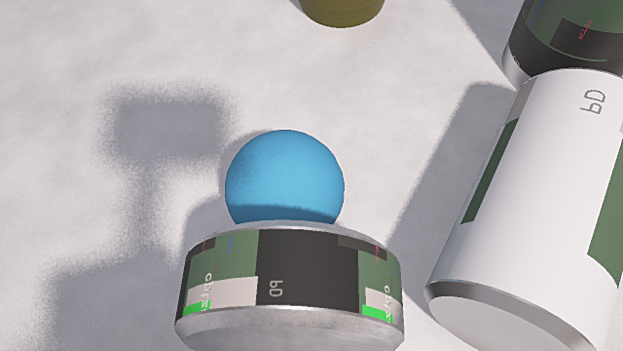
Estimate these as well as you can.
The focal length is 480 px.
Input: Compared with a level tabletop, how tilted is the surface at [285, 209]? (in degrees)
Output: 48
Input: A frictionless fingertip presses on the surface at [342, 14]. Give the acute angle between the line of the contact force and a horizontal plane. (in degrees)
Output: 12
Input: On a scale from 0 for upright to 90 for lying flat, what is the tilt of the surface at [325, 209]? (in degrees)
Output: 25
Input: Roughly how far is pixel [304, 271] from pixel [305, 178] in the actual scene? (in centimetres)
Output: 6.0
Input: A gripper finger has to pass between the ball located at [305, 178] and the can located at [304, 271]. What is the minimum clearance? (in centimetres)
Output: 1.2
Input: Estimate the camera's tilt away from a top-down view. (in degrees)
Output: 30
